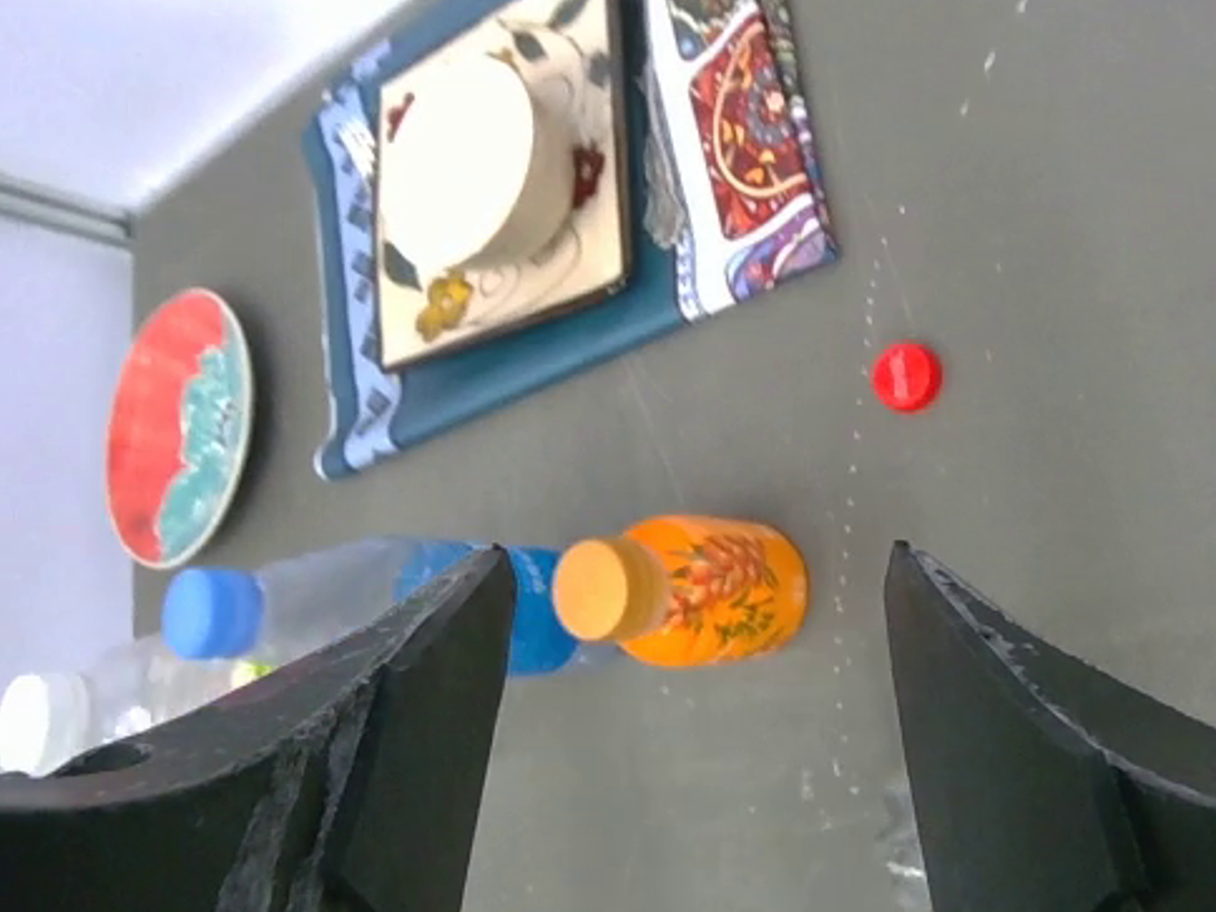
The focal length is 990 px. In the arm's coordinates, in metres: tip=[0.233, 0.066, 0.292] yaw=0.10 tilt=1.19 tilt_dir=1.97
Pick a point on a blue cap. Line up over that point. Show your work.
Blue cap: pixel (212, 611)
Spot straight below the gripper: (1141, 620)
Gap right in the picture: about -0.256 m
Gap up in the picture: about -0.001 m
Picture right, in the arm's axes = (cos(yaw), sin(yaw)) = (cos(0.10), sin(0.10)) = (0.995, 0.100)
Picture up, in the arm's axes = (-sin(yaw), cos(yaw)) = (-0.100, 0.995)
Move = gap right * picture right + gap up * picture up = -0.256 * (0.995, 0.100) + (-0.001) * (-0.100, 0.995) = (-0.255, -0.027) m
New position = tip + move = (0.233, 0.066) + (-0.255, -0.027) = (-0.022, 0.039) m
Distance to move = sqrt((-0.255)^2 + (-0.027)^2) = 0.256 m
Already lined up (within 0.02 m)? 0.256 >= 0.02, so no
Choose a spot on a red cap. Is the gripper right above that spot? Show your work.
Red cap: pixel (905, 373)
Spot straight below the gripper: (1141, 620)
Gap right in the picture: about -0.086 m
Gap up in the picture: about 0.106 m
Picture right, in the arm's axes = (cos(yaw), sin(yaw)) = (cos(0.10), sin(0.10)) = (0.995, 0.100)
Picture up, in the arm's axes = (-sin(yaw), cos(yaw)) = (-0.100, 0.995)
Move = gap right * picture right + gap up * picture up = -0.086 * (0.995, 0.100) + 0.106 * (-0.100, 0.995) = (-0.096, 0.097) m
New position = tip + move = (0.233, 0.066) + (-0.096, 0.097) = (0.137, 0.163) m
Distance to move = sqrt((-0.096)^2 + 0.097^2) = 0.136 m
Lined up (within 0.02 m)? 0.136 >= 0.02, so no
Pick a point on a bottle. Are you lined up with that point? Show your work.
Bottle: pixel (687, 589)
Spot straight below the gripper: (1141, 620)
Gap right in the picture: about -0.150 m
Gap up in the picture: about 0.011 m
Picture right, in the arm's axes = (cos(yaw), sin(yaw)) = (cos(0.10), sin(0.10)) = (0.995, 0.100)
Picture up, in the arm's axes = (-sin(yaw), cos(yaw)) = (-0.100, 0.995)
Move = gap right * picture right + gap up * picture up = -0.150 * (0.995, 0.100) + 0.011 * (-0.100, 0.995) = (-0.150, -0.004) m
New position = tip + move = (0.233, 0.066) + (-0.150, -0.004) = (0.083, 0.062) m
Distance to move = sqrt((-0.150)^2 + (-0.004)^2) = 0.150 m
Lined up (within 0.02 m)? 0.150 >= 0.02, so no
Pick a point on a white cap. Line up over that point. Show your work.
White cap: pixel (46, 707)
Spot straight below the gripper: (1141, 620)
Gap right in the picture: about -0.360 m
Gap up in the picture: about -0.037 m
Picture right, in the arm's axes = (cos(yaw), sin(yaw)) = (cos(0.10), sin(0.10)) = (0.995, 0.100)
Picture up, in the arm's axes = (-sin(yaw), cos(yaw)) = (-0.100, 0.995)
Move = gap right * picture right + gap up * picture up = -0.360 * (0.995, 0.100) + (-0.037) * (-0.100, 0.995) = (-0.354, -0.073) m
New position = tip + move = (0.233, 0.066) + (-0.354, -0.073) = (-0.121, -0.007) m
Distance to move = sqrt((-0.354)^2 + (-0.073)^2) = 0.361 m
Already lined up (within 0.02 m)? 0.361 >= 0.02, so no
